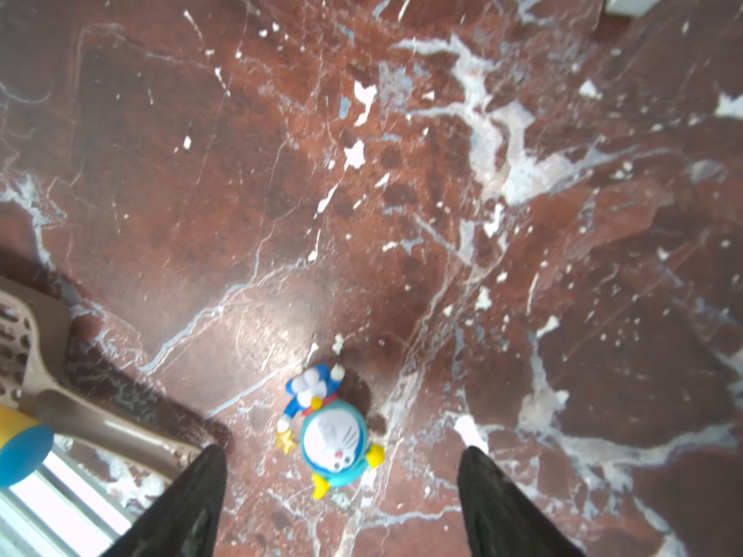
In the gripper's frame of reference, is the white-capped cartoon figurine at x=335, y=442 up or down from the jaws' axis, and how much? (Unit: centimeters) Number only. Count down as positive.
2.7
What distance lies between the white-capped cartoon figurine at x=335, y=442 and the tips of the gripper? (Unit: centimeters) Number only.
3.7
